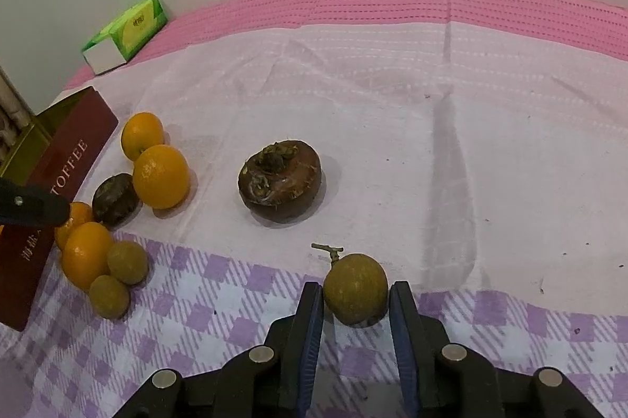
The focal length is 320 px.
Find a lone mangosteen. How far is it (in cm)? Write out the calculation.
Position in the image: (280, 181)
Endpoints: (242, 201), (320, 162)
Apparent size = sqrt((320 - 242)^2 + (201 - 162)^2) = 87 px
Actual size ≈ 4.2 cm
Distance = focal length * actual size / apparent size = 320 * 4.2 / 87 = 15.4 cm
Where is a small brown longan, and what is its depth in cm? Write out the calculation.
Position in the image: (354, 287)
Endpoints: (323, 287), (385, 274)
Apparent size = sqrt((385 - 323)^2 + (287 - 274)^2) = 63 px
Actual size ≈ 2.3 cm
Distance = focal length * actual size / apparent size = 320 * 2.3 / 63 = 11.7 cm
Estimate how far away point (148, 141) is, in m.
0.19
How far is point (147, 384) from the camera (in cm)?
6.0
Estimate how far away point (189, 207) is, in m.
0.17
